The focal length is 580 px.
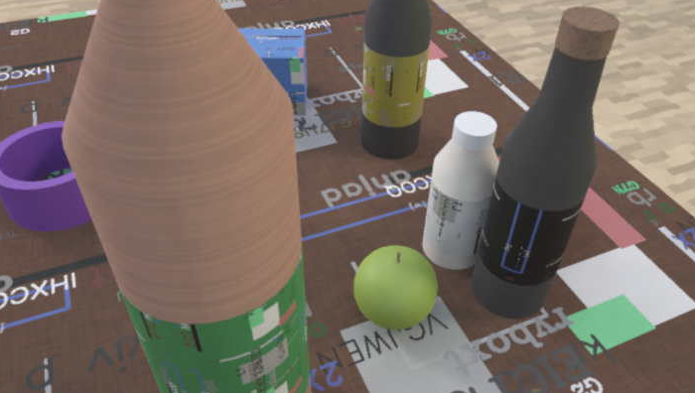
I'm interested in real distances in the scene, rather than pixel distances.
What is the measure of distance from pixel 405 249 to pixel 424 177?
15.8cm

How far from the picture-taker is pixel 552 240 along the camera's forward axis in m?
0.386

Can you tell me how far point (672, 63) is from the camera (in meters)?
2.149

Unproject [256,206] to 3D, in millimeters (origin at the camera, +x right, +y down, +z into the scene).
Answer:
(-35, 4, 225)

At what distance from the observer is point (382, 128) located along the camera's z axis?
0.563 m

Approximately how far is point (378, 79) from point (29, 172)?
33.2cm

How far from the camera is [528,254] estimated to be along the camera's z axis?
0.395 m

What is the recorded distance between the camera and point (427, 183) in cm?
56.1

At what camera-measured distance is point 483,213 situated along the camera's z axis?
1.449 ft

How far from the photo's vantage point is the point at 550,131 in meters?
0.341

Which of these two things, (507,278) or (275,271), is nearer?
(275,271)

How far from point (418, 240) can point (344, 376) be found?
14.5 centimetres

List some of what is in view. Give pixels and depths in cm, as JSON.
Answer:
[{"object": "bottle", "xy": [544, 172], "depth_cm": 35.0}]

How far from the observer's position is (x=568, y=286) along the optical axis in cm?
46.8

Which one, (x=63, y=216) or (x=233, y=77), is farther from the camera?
(x=63, y=216)

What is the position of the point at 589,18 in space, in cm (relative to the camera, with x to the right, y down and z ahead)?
(13.1, -9.7, 31.0)

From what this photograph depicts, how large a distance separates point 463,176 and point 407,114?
0.151 metres

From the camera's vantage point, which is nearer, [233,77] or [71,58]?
[233,77]
